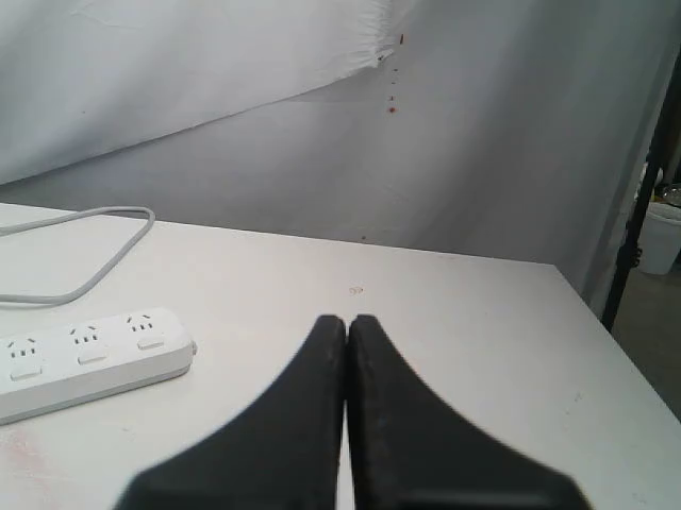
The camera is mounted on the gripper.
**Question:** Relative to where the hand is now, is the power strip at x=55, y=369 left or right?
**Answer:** left

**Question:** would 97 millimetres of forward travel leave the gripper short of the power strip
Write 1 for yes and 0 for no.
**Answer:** 1

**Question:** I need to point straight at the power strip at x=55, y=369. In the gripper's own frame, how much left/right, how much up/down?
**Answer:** 200 millimetres left / 150 millimetres down

